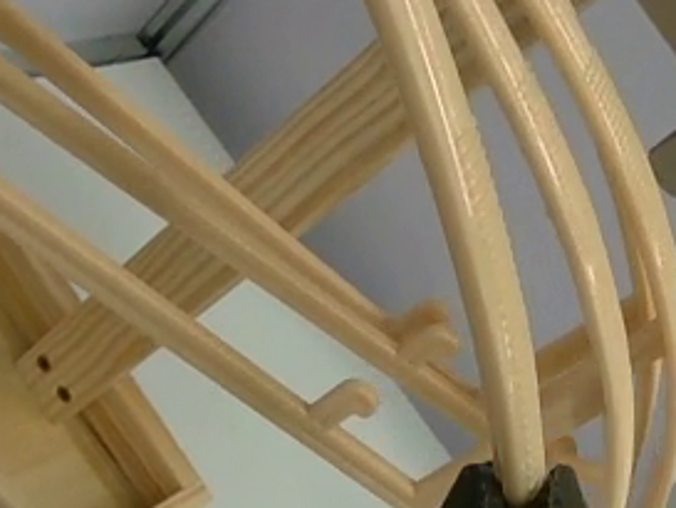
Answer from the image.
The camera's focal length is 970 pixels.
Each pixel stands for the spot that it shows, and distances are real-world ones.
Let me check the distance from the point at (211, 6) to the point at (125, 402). 45.3 cm
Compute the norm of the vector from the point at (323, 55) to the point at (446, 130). 82.5 cm
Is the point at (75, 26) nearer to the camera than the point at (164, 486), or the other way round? The point at (164, 486)
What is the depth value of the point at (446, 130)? 11.5 cm
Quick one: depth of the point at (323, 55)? 92.3 cm
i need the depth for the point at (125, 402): 63.5 cm
